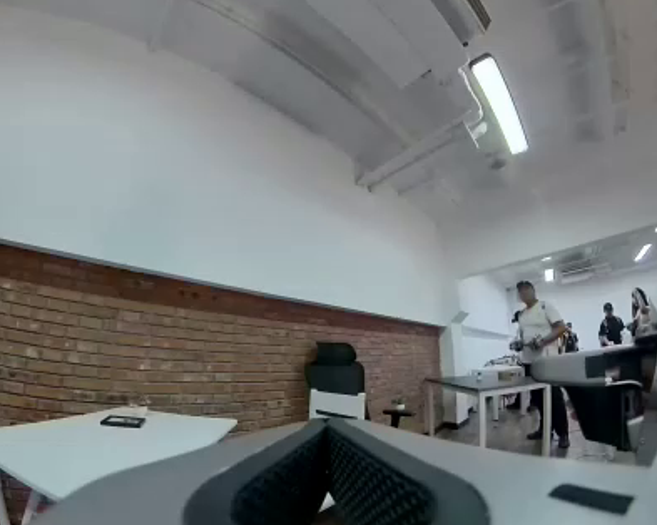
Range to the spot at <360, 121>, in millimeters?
About 2188 millimeters.

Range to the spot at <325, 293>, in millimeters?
About 1779 millimeters.

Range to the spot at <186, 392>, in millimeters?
About 1094 millimeters.

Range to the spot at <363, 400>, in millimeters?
About 1041 millimeters.

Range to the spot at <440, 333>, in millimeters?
About 3121 millimeters.

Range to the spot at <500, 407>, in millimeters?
About 3028 millimeters.

